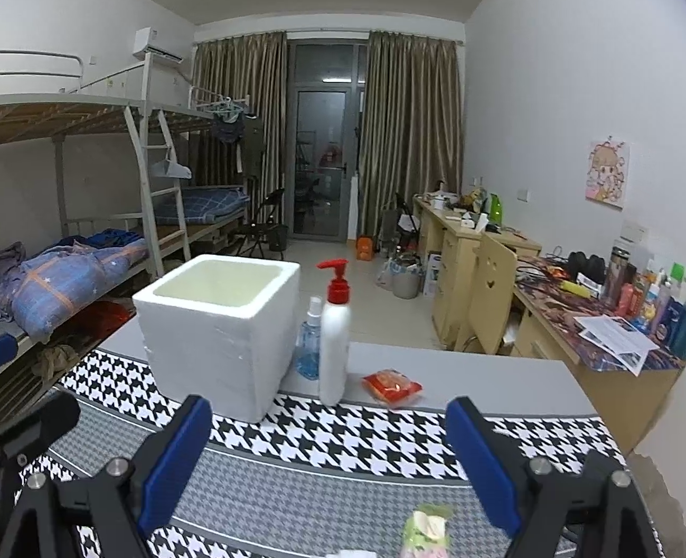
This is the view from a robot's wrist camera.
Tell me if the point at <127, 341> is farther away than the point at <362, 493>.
yes

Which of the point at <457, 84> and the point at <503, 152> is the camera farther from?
My answer is the point at <457, 84>.

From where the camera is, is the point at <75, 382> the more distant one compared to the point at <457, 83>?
no

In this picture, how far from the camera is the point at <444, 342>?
The point at <444, 342> sits about 1.97 m away.

